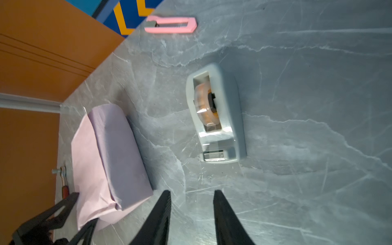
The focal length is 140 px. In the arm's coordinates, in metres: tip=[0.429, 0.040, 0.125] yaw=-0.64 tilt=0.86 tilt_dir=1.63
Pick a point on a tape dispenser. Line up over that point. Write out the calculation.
Tape dispenser: at (216, 114)
Where the gripper would land: (239, 169)
Error right in the image: about -0.008 m
Error up in the image: about 0.063 m
Image right, in the arm's axes = (cos(yaw), sin(yaw)) = (cos(-0.64), sin(-0.64)) = (0.802, -0.597)
Image up, in the arm's axes = (-sin(yaw), cos(yaw)) = (0.597, 0.802)
Move = error right * image right + error up * image up = -0.008 * (0.802, -0.597) + 0.063 * (0.597, 0.802) = (0.031, 0.055) m
Goal = tip + move = (0.429, 0.040) + (0.031, 0.055) = (0.460, 0.095) m
Distance to move = sqrt(0.031^2 + 0.055^2) = 0.063 m
Lined up before the move (within 0.02 m)? 0.063 >= 0.02, so no
